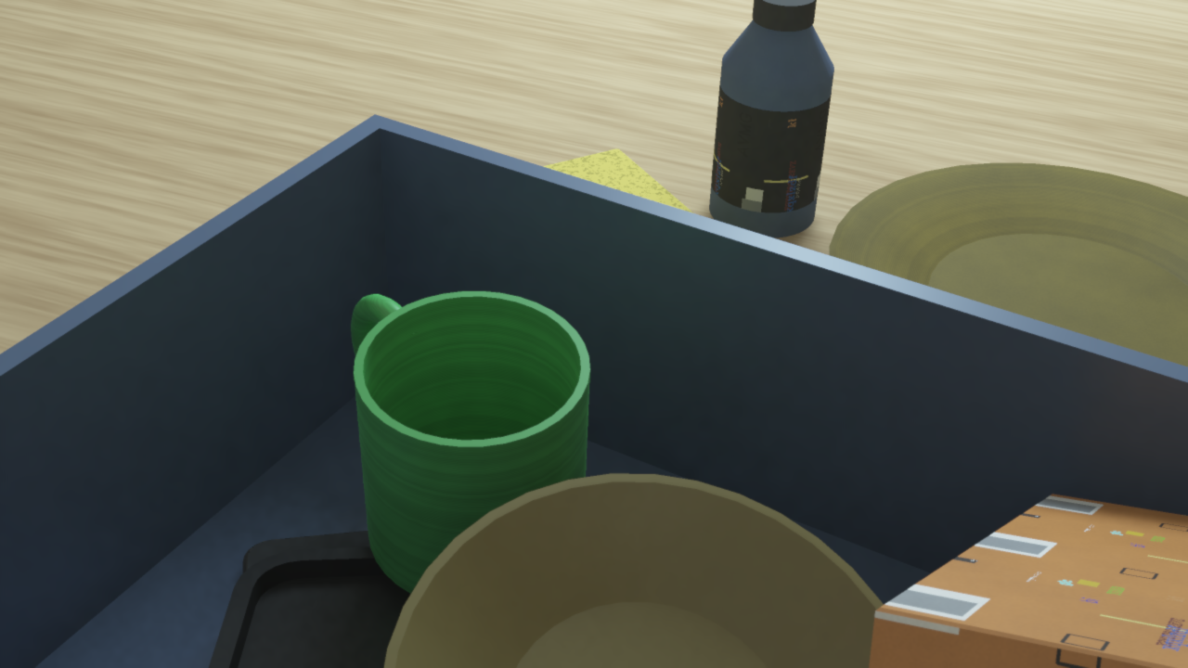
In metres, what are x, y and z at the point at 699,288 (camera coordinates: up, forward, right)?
(0.017, 0.571, 0.039)

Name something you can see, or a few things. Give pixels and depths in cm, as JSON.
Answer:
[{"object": "bottle", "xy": [771, 122], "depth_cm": 74.6}]

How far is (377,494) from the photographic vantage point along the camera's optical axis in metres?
0.514

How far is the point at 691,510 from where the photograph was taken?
0.466 meters

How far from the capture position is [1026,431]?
0.529 m

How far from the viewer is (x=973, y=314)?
51.7cm

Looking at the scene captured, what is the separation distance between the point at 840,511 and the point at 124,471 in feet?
0.869

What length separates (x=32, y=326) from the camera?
27.55 inches

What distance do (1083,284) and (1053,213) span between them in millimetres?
60

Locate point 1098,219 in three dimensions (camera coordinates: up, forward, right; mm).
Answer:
(59, 792, 260)

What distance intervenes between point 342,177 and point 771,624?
0.255 m

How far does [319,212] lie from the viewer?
23.40 inches

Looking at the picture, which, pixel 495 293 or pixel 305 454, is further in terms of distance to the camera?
pixel 305 454

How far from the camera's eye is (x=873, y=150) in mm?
865

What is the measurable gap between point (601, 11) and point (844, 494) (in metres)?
0.515

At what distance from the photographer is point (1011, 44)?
3.245ft

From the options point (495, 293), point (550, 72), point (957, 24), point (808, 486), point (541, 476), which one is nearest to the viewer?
point (541, 476)

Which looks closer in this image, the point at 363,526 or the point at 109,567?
the point at 109,567
